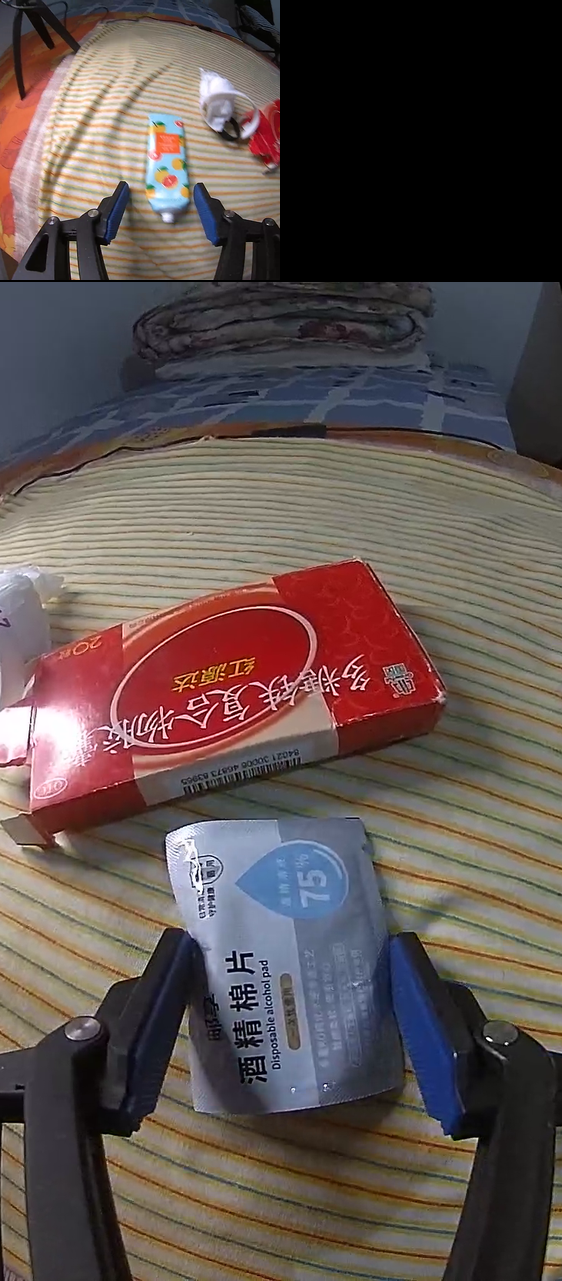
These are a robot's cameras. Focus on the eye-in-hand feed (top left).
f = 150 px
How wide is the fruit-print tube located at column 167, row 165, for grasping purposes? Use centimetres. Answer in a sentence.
To grasp the fruit-print tube located at column 167, row 165, the gripper must open about 3.7 cm.

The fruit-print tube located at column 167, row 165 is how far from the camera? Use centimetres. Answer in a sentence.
The fruit-print tube located at column 167, row 165 is at a depth of 12.9 cm.

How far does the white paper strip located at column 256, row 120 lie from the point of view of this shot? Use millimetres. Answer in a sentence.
The depth of the white paper strip located at column 256, row 120 is 144 mm.

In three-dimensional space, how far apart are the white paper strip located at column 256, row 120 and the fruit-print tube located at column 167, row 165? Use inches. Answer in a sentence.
The distance separating the white paper strip located at column 256, row 120 and the fruit-print tube located at column 167, row 165 is roughly 4.7 in.

